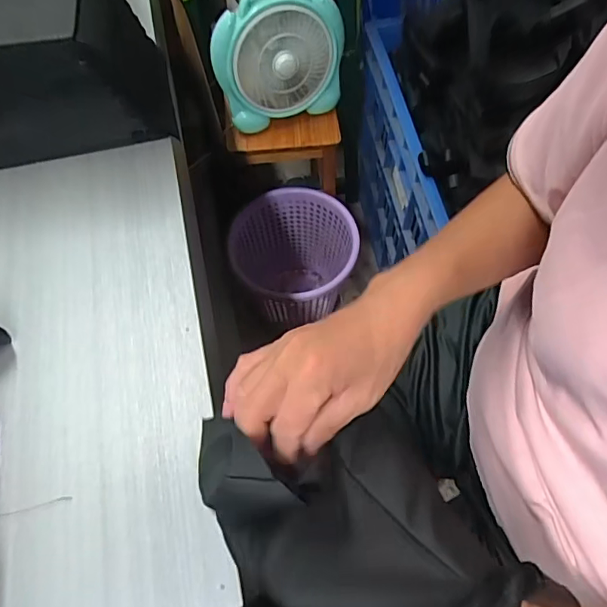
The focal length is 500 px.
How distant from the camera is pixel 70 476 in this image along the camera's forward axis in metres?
0.399

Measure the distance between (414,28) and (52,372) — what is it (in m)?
0.820

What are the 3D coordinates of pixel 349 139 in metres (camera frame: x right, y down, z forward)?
(0.117, -0.425, 1.298)

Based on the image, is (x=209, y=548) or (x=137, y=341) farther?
(x=137, y=341)

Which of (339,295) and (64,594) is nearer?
(64,594)

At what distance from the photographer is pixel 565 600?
29.5 centimetres

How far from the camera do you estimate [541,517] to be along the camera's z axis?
0.369 meters

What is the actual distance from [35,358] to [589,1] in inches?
36.71

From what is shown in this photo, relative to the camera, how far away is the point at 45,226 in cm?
52.2

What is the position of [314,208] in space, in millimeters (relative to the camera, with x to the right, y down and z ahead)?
(22, -211, 1112)

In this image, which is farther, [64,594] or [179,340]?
[179,340]

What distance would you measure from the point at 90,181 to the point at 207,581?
0.411 meters

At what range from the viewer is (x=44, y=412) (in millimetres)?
427

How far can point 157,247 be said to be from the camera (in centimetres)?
50.3

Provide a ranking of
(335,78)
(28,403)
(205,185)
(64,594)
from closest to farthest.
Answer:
(64,594)
(28,403)
(335,78)
(205,185)

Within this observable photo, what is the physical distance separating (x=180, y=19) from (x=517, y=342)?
26.89 inches

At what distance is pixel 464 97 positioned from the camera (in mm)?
873

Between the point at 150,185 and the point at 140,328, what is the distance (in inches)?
6.75

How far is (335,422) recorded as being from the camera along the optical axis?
12.48 inches

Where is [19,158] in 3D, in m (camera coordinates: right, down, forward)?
(-0.312, -0.159, 0.550)

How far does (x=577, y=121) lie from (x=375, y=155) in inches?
36.57

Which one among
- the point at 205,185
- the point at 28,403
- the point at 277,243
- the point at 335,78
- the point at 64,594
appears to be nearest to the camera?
the point at 64,594

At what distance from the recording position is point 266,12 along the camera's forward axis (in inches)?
32.54
